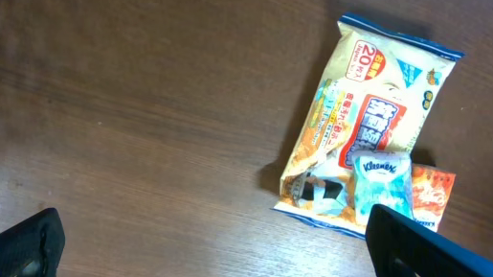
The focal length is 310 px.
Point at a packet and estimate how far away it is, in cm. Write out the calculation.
Location: (390, 67)
Endpoints: (331, 227), (402, 35)
Span in pixels = sqrt((402 - 331)**2 + (227 - 35)**2) = 205 px
Actual span ~ 22.0 cm
Depth = focal length * actual span / span in pixels = 310 * 22.0 / 205 = 33.3 cm
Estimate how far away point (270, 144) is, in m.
0.345
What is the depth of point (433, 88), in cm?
31.9
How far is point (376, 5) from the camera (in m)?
0.336
